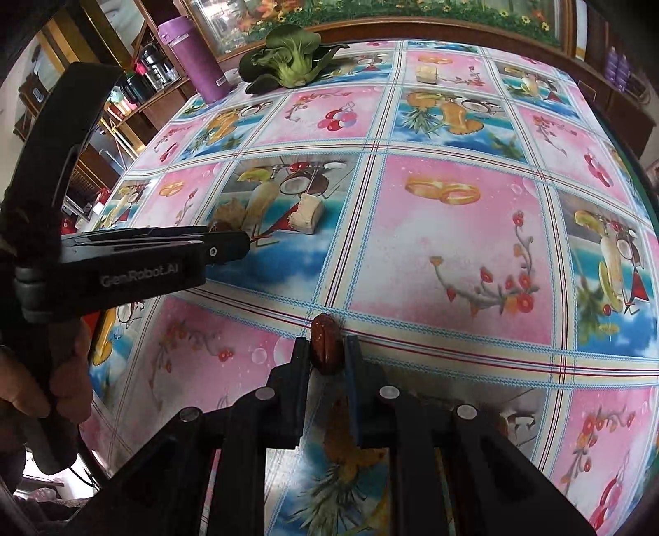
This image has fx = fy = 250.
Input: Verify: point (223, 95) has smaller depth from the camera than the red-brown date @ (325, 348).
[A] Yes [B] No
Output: [B] No
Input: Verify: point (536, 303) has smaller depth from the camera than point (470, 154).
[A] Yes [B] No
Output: [A] Yes
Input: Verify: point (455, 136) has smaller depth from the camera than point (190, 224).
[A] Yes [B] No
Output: [A] Yes
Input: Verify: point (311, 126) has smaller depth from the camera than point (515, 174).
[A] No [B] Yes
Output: [A] No
